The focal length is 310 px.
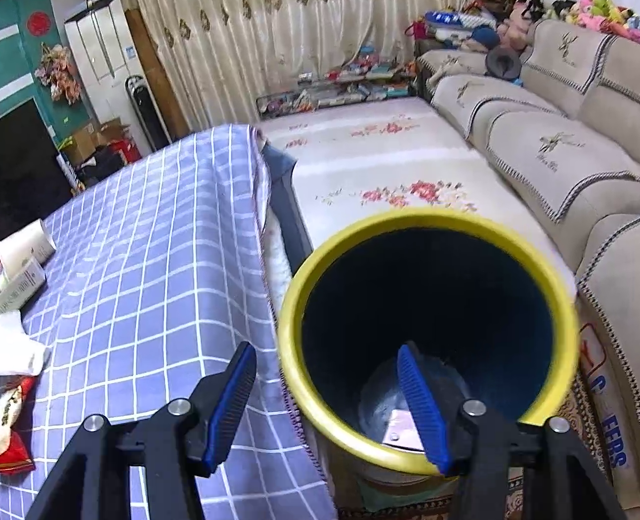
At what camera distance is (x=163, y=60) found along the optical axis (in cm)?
207.6

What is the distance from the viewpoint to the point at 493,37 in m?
1.376

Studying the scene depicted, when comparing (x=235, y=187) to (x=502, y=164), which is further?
(x=502, y=164)

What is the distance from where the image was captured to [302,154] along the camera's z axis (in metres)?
1.596

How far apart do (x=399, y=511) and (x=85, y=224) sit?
89.5 cm

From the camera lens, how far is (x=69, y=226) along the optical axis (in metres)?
0.353

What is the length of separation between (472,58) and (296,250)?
1.857 metres

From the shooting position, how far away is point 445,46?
1570mm

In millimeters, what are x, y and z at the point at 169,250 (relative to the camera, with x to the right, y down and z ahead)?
(-132, -10, 244)

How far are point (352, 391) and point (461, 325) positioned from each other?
0.491 feet

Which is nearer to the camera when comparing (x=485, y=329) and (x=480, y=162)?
(x=485, y=329)

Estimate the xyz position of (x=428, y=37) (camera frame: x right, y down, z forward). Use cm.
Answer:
(78.7, -166.5, 171.0)

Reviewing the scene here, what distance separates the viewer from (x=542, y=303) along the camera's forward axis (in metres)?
0.204

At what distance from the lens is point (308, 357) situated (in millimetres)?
230

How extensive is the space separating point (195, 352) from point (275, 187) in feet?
1.289

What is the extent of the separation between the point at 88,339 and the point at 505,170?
1.297 m

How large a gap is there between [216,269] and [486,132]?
133.2 centimetres

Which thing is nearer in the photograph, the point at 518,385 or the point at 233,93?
the point at 518,385

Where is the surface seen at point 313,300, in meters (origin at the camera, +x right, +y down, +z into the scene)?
(-0.006, 0.035, 0.261)

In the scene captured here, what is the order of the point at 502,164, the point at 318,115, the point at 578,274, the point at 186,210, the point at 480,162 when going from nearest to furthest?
the point at 186,210
the point at 578,274
the point at 502,164
the point at 480,162
the point at 318,115

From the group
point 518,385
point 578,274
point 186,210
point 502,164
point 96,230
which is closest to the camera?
point 518,385

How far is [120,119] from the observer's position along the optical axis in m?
1.884

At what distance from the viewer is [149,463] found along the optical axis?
4.8 centimetres
